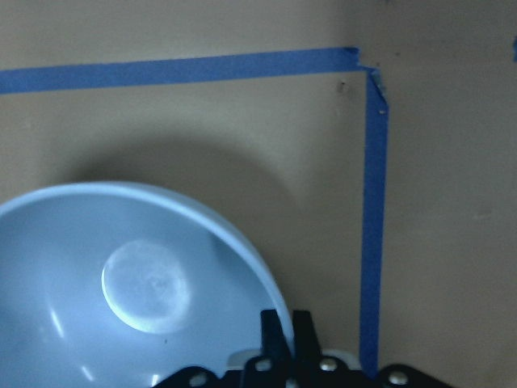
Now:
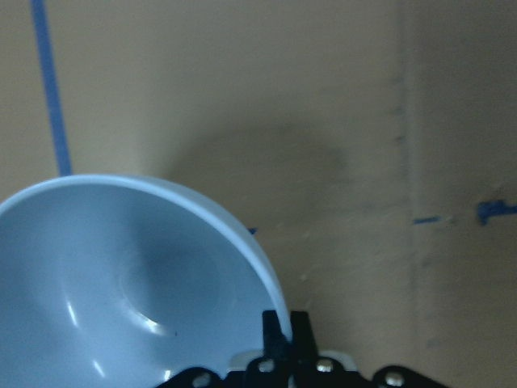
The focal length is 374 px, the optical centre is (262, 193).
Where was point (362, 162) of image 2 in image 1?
out of view
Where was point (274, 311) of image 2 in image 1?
on the gripper
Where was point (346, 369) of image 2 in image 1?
on the gripper
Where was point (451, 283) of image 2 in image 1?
out of view
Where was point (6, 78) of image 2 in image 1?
out of view
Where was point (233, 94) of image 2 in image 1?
out of view
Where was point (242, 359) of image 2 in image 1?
moved
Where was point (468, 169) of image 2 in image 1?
out of view
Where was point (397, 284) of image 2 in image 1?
out of view
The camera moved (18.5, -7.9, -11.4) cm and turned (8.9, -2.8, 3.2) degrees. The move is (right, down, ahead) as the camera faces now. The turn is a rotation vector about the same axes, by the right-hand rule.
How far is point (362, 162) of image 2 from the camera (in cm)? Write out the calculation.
Match in image 1: out of view, so can't triangulate
Depth ≈ 24.9 cm
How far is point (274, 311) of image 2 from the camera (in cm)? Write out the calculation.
Match in image 1: it moves with the camera, so can't triangulate
Depth ≈ 15.7 cm
